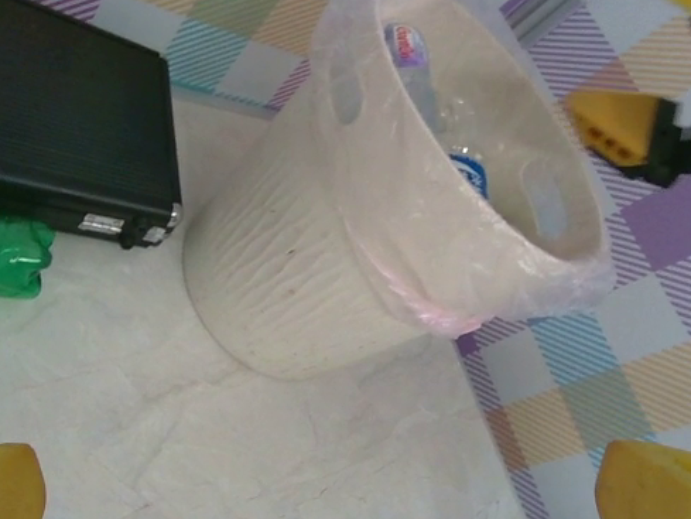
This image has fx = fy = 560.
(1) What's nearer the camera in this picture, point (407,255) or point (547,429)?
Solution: Point (407,255) sits closer.
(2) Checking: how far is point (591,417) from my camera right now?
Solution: Roughly 73.7 cm from the viewpoint.
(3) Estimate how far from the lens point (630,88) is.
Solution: Its depth is about 71.5 cm.
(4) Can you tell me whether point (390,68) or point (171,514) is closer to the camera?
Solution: Point (390,68) sits closer.
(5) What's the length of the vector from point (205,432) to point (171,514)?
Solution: Looks like 7.2 cm.
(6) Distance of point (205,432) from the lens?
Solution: The depth is 46.7 cm.
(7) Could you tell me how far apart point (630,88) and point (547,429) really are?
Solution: Close to 45.9 cm.
